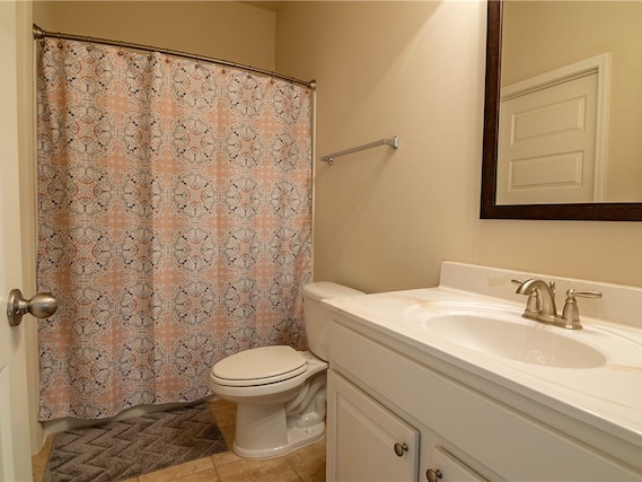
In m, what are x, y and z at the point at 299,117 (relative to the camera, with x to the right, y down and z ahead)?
(-0.13, -0.73, 2.07)

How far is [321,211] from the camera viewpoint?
2.07m

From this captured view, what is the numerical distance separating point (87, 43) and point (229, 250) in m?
1.15

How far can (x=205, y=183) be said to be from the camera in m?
1.83

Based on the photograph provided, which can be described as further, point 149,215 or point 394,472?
point 149,215

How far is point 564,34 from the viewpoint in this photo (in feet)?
3.19

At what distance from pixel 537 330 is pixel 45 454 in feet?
6.62

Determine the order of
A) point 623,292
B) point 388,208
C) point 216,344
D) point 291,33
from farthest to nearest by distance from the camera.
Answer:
point 291,33
point 216,344
point 388,208
point 623,292

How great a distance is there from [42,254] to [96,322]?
0.39 metres

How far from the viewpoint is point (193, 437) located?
5.50 ft

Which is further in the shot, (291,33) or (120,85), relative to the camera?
(291,33)

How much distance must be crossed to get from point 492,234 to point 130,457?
5.71 ft

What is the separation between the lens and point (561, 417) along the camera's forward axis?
52cm

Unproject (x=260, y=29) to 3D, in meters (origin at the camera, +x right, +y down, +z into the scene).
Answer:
(-0.45, -1.54, 2.55)

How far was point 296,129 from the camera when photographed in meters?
2.07

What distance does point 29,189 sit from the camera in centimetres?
145

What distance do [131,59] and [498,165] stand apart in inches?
66.2

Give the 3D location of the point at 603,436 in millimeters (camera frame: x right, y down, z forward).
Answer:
(376, 260, 472)

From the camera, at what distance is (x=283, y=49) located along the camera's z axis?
2.48m

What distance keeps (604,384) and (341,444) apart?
0.74 meters

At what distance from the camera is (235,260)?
193 centimetres

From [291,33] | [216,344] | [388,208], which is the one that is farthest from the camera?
[291,33]

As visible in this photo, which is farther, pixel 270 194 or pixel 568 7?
pixel 270 194
